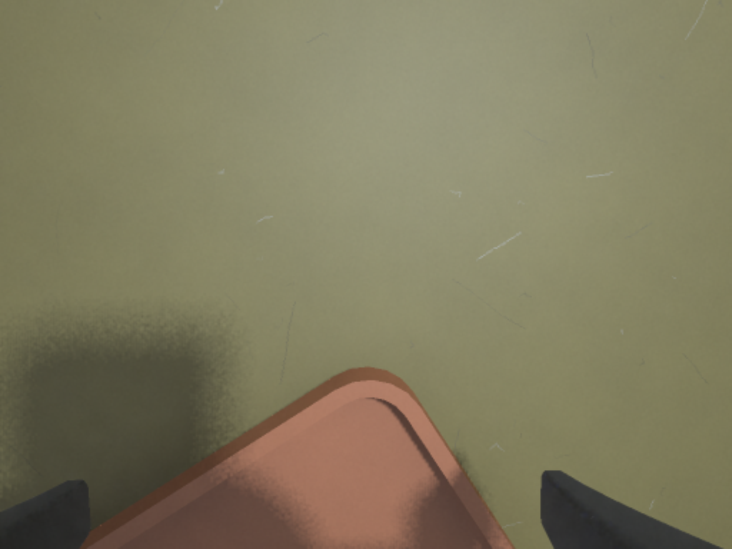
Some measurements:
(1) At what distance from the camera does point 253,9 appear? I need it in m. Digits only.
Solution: 0.178
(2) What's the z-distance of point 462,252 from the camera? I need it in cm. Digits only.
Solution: 19.1
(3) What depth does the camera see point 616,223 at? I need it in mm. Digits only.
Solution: 193
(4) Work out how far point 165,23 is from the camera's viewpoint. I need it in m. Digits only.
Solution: 0.177
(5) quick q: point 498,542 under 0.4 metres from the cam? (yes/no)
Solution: yes
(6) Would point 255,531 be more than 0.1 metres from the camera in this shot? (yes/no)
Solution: yes
